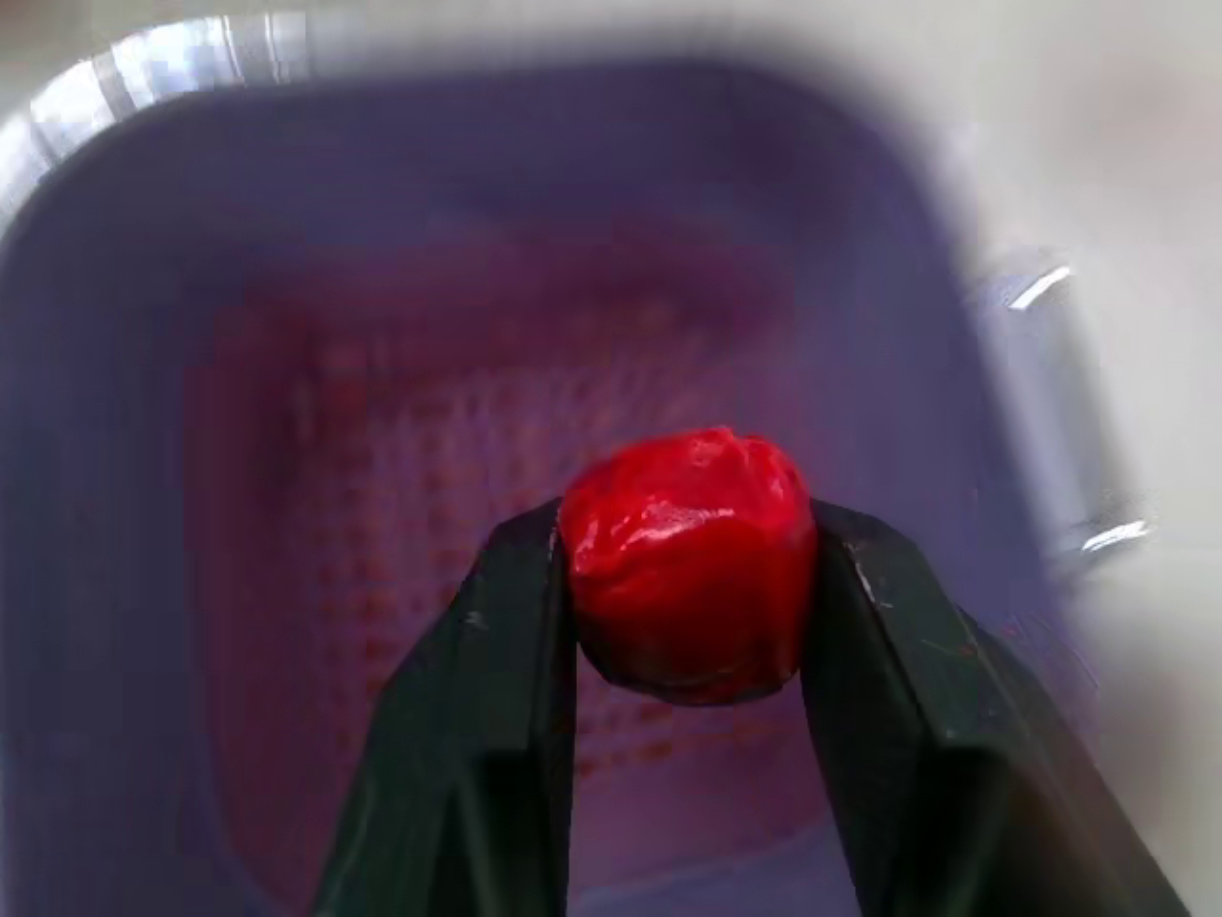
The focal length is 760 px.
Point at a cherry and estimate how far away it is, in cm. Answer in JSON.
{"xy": [688, 553], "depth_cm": 7.2}
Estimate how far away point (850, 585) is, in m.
0.071
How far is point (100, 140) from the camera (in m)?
0.101
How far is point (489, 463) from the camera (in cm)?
16.5
